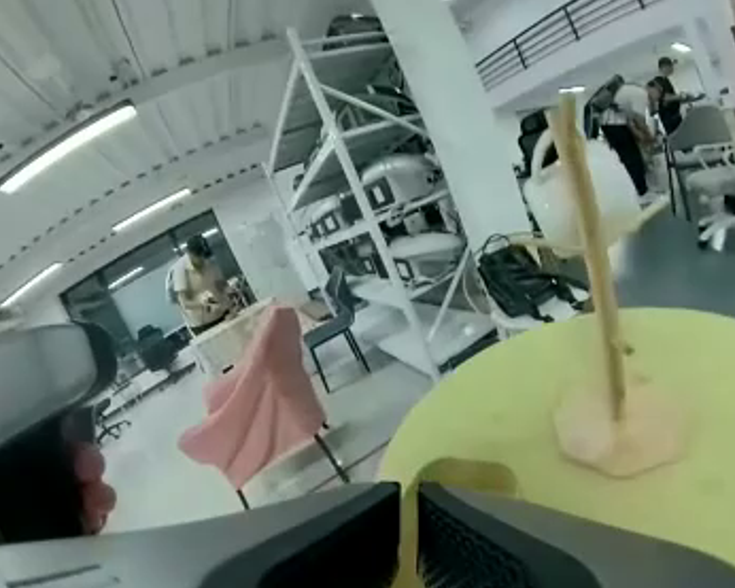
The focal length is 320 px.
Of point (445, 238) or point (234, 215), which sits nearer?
point (445, 238)

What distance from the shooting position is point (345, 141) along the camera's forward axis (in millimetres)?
1465

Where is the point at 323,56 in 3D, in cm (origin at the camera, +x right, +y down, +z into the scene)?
(-22.0, -109.2, 132.2)

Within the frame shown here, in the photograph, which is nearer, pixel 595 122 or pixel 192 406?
pixel 595 122

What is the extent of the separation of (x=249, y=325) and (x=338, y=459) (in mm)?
1377

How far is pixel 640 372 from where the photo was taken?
1.034 feet

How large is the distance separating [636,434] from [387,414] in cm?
154.8

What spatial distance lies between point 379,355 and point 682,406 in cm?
223.9

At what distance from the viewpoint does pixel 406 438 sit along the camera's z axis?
0.436 m

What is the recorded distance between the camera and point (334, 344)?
3065 millimetres

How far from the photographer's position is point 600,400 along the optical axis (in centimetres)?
30.8

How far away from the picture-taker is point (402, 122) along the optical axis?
1.453 metres

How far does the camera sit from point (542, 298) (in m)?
1.117

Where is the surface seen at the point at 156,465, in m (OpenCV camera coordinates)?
(-2.124, 1.618, 2.630)

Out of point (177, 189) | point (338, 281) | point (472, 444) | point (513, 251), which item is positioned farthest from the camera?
point (177, 189)

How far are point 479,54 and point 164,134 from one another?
22.171 feet

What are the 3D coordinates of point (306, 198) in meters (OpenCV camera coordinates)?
(-0.503, -0.789, 2.626)

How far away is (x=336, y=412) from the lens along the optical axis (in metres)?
1.949

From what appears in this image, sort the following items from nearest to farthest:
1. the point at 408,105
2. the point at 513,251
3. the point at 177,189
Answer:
the point at 513,251
the point at 408,105
the point at 177,189

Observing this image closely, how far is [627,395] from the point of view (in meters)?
0.289

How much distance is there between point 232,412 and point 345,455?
26.47 inches

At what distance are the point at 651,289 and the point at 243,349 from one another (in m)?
2.671

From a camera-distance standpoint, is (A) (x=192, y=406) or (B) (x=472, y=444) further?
(A) (x=192, y=406)
